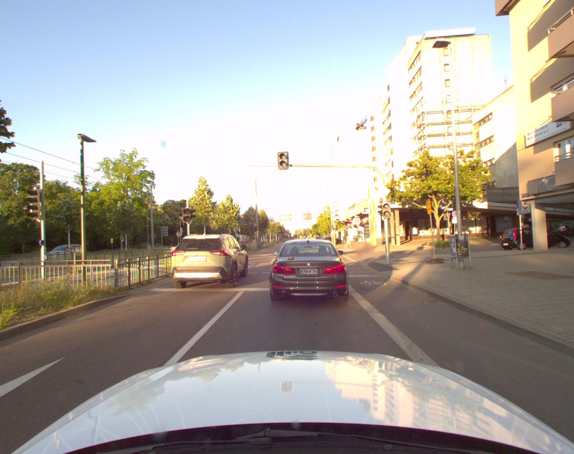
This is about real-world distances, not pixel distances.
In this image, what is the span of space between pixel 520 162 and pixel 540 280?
1298cm

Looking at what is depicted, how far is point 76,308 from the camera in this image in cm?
653

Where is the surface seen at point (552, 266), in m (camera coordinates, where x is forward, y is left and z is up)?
(10.33, -8.81, -1.31)

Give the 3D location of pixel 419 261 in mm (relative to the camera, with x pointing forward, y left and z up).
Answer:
(15323, -6483, -1710)

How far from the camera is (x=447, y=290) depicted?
25.3 ft

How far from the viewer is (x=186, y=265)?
8765 millimetres

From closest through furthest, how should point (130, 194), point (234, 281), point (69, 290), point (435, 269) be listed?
point (69, 290) → point (234, 281) → point (435, 269) → point (130, 194)

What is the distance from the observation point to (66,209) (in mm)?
26820

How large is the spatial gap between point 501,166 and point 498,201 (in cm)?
1507

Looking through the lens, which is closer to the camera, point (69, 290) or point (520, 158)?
point (69, 290)

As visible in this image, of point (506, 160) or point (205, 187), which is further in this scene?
point (506, 160)

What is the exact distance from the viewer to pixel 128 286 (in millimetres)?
9405

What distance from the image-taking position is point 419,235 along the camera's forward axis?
46.9 metres

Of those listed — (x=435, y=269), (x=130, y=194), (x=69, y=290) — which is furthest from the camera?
(x=130, y=194)

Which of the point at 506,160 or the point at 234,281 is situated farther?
the point at 506,160

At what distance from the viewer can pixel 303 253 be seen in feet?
22.6

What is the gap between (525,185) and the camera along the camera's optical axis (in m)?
17.6

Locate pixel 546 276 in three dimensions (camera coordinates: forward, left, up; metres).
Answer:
(8.59, -7.16, -1.34)

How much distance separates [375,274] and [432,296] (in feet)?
14.3

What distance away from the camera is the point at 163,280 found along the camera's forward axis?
1118cm

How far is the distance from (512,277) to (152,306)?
964 centimetres

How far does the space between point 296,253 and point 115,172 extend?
66393 millimetres

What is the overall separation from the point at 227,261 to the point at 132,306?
2788 mm
